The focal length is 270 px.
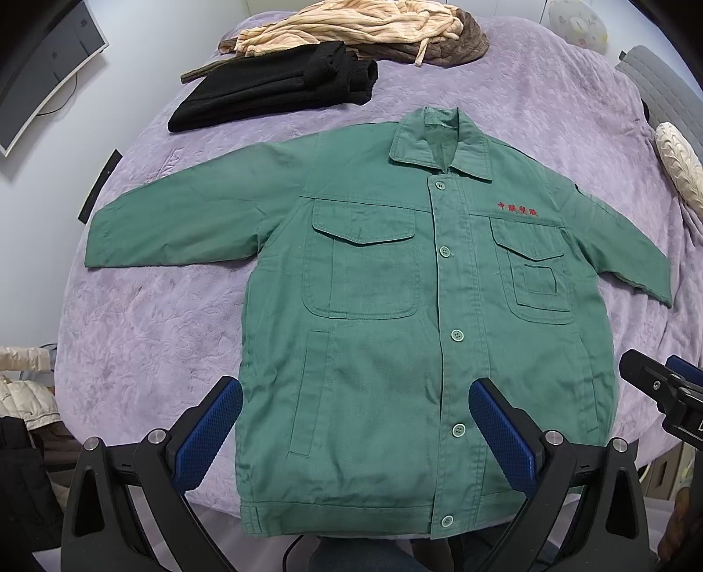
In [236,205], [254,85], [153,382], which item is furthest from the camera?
[254,85]

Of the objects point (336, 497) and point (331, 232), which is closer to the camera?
point (336, 497)

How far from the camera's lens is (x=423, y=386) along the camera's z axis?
23.4 centimetres

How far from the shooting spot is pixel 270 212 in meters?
0.303

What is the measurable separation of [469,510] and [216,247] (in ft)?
1.270

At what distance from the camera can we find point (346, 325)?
25.8cm

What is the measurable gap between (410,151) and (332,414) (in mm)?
355

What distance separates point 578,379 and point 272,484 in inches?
13.50

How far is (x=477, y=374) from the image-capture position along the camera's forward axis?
0.232 metres

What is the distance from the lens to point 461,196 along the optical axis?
12.91 inches

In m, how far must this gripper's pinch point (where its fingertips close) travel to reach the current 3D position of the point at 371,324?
0.130

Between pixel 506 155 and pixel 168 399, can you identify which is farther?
pixel 506 155

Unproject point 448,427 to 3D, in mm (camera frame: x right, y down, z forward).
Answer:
(85, 112, 215)

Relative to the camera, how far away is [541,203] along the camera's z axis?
32.3 centimetres

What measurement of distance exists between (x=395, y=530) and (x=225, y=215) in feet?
1.294

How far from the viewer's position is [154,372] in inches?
9.61

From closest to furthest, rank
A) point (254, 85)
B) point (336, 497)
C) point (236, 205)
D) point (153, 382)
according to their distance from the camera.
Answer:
point (336, 497), point (153, 382), point (236, 205), point (254, 85)

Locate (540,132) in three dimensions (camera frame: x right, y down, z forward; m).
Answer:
(0.412, -0.372, 0.404)

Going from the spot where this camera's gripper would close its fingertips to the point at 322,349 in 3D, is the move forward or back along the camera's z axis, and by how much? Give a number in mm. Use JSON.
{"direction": "forward", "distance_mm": 116}

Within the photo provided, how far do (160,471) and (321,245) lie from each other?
10.47 inches

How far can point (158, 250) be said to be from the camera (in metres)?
0.294

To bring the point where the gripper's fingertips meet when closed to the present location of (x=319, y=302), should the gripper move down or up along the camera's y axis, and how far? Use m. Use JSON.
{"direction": "up", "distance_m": 0.033}

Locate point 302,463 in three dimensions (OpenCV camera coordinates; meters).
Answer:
(-0.044, 0.142, 0.205)

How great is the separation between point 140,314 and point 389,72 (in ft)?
2.242

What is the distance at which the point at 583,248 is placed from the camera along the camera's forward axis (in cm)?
29.6

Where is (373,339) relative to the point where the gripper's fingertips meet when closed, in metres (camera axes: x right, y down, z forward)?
(0.019, 0.001, 0.122)
